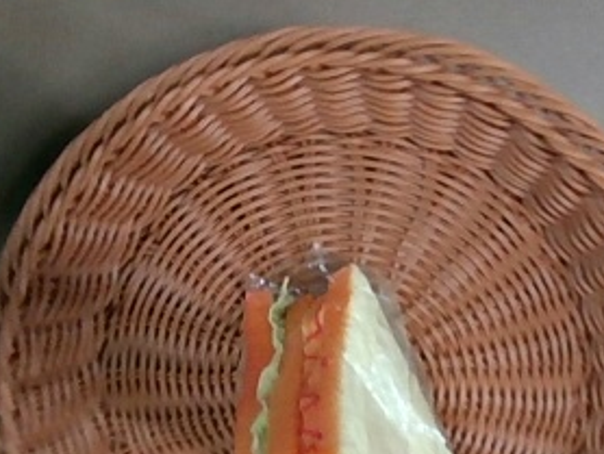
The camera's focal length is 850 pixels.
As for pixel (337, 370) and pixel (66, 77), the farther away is pixel (66, 77).
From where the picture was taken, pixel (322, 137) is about 365 millimetres away.
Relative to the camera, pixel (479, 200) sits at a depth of 358 millimetres.
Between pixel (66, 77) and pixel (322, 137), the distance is 116 millimetres.
